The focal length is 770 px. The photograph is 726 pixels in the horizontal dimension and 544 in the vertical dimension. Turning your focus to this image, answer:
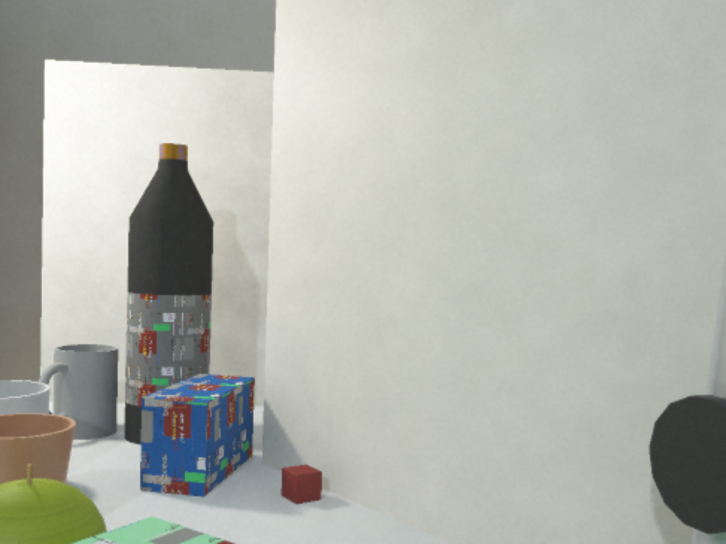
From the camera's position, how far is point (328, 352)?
652 mm

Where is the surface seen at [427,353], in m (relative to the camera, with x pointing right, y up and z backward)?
(0.047, -0.060, -0.566)

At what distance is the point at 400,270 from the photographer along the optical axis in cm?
58.8

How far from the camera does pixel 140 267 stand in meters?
0.771

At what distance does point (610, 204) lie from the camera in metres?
0.456

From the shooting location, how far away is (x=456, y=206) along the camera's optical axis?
21.49 inches

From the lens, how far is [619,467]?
0.449m

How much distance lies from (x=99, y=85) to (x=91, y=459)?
0.487m

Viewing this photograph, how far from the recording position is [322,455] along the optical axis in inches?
25.86

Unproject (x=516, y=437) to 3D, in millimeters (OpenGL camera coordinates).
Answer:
(100, -109, -504)

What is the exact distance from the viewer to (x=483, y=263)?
1.729 ft

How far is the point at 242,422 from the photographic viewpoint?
2.337 feet

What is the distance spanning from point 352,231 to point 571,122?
0.700ft

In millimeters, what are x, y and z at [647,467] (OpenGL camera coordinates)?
(160, -110, -436)
